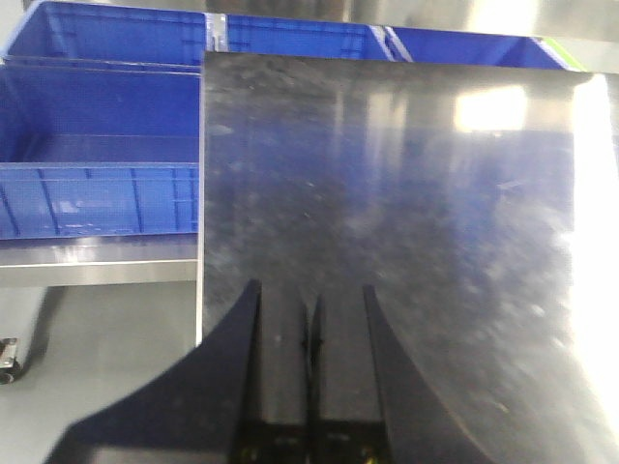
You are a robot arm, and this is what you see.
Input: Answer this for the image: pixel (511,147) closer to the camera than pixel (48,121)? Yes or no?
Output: yes
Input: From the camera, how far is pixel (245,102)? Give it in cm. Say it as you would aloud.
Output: forty-eight centimetres
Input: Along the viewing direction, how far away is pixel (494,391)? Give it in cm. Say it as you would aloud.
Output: twenty-seven centimetres
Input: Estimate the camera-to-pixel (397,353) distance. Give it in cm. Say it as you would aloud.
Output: nine centimetres
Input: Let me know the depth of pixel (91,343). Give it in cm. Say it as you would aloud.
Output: one hundred nine centimetres
